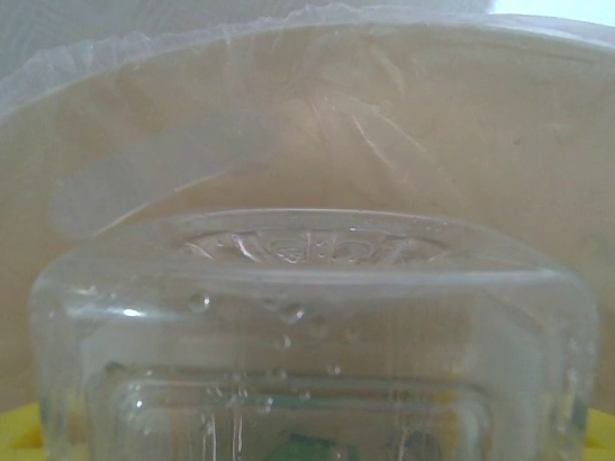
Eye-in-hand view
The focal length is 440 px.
From the lens, the spot at pixel [555, 84] is about 13.7 centimetres away.
From where the picture was taken, the spot at pixel [80, 16] is about 19.9 centimetres away.
Relative to the spot at pixel [0, 325], the spot at pixel [611, 356] is further back by 2.7 centimetres.
From the look of it, the spot at pixel [537, 150] is 15.2 centimetres from the camera.
Between the spot at pixel [338, 55] and the spot at pixel [32, 179], the one closer to the camera is the spot at pixel [32, 179].
